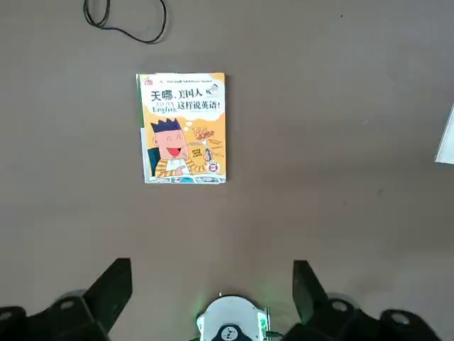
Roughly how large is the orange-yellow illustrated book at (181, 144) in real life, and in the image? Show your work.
Physical size ≈ 22.9 cm
Opposite edges: (180, 74), (182, 183)
Size in the image = √((182 − 180)² + (183 − 74)²) = 109 px
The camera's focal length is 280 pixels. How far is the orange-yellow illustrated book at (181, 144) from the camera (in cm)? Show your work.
Distance = focal length × physical size ÷ size in the image = 280 × 22.9 ÷ 109 = 58.8 cm
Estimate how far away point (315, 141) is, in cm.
61.7
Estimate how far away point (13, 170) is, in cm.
63.5
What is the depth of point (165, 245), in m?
0.685
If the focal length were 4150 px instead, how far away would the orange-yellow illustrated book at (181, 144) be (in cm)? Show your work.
Distance = focal length × physical size ÷ size in the image = 4150 × 22.9 ÷ 109 = 871.9 cm
